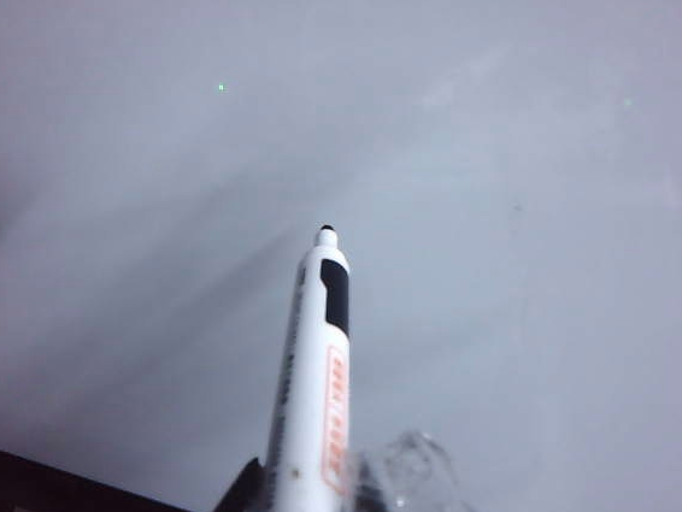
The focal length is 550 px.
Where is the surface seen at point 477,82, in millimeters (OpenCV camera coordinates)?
(51, -65, 204)

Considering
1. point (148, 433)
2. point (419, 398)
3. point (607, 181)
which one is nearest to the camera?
point (607, 181)

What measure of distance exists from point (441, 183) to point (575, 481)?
0.179 m

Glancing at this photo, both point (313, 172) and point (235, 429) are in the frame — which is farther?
point (235, 429)

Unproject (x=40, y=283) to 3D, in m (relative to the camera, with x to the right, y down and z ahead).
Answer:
(-0.189, 0.017, 0.354)

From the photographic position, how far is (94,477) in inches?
18.05

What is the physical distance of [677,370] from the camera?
0.233 m

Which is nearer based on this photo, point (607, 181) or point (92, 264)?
point (607, 181)

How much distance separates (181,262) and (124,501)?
0.262m

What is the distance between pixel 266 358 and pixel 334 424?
223 mm

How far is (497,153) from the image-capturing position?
21.3 centimetres

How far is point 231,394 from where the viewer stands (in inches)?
13.62

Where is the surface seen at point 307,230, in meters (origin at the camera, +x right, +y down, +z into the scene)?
(-0.016, -0.012, 0.263)

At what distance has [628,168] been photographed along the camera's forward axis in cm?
20.0

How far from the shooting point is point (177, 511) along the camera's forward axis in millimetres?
442

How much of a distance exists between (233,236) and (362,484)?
0.203 metres

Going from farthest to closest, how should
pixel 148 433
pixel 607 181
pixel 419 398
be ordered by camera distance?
pixel 148 433 > pixel 419 398 > pixel 607 181

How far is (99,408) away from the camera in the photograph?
0.406m

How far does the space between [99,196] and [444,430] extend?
0.225 meters

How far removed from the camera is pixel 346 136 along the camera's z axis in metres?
0.233

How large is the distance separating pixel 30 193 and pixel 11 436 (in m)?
0.261

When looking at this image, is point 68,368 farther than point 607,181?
Yes

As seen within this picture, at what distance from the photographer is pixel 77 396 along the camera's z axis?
406 mm
